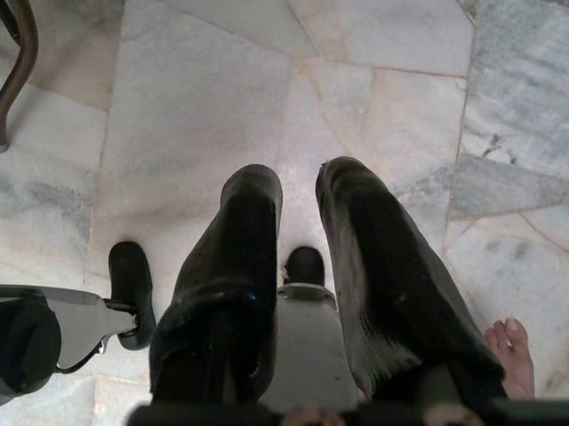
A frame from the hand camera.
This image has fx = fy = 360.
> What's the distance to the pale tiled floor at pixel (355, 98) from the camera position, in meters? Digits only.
0.660
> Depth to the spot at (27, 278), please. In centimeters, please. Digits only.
68.1
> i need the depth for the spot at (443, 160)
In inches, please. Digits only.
25.9
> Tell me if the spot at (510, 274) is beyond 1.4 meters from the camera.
Nope
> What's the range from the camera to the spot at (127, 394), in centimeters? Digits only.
67.5
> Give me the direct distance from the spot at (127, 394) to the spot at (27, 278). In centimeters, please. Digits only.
29.4
